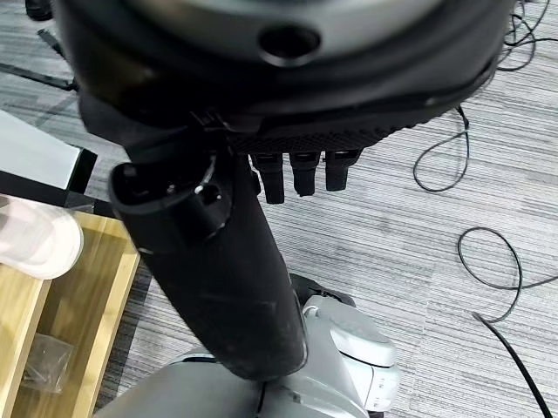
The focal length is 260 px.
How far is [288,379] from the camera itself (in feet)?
0.453

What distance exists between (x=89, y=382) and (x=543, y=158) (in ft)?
3.427

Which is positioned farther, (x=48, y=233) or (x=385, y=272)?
(x=385, y=272)

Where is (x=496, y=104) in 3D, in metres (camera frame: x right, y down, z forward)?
(0.505, -0.261, 0.613)

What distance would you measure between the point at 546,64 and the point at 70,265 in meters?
1.023

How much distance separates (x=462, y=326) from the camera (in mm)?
541

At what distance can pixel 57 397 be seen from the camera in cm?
51.8

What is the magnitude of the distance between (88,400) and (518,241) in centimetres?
91.6

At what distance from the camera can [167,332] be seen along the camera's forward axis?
621mm

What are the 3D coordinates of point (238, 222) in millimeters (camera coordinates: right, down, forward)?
(-10, 1, 68)

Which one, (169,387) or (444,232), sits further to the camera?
(444,232)

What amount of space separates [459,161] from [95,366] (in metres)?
0.871

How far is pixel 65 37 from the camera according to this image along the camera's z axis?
0.043 metres

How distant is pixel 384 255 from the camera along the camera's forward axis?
58.9cm

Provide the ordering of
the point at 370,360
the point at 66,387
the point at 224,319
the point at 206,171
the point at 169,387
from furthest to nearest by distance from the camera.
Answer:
the point at 66,387 → the point at 370,360 → the point at 169,387 → the point at 224,319 → the point at 206,171

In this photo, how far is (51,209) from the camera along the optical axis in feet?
1.132

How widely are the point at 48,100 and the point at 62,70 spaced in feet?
0.321

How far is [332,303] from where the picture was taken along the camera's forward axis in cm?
34.2

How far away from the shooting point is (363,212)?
2.013 feet

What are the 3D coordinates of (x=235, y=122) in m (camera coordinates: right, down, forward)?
(-0.008, -0.019, 0.052)

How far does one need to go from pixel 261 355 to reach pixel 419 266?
567mm

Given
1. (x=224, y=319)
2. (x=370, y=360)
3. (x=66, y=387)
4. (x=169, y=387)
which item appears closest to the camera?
(x=224, y=319)

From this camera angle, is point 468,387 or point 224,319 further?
point 468,387
